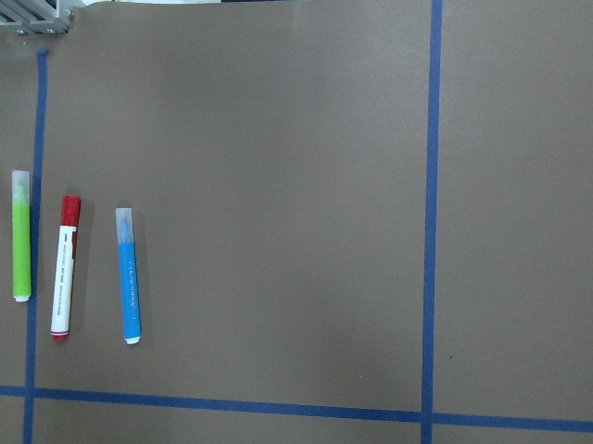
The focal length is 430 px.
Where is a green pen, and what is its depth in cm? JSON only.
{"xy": [21, 178], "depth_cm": 43.9}
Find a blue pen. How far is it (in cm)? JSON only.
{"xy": [131, 310], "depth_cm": 41.7}
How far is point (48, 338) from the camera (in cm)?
43.6
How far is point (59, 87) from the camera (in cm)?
44.6
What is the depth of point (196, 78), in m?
0.43
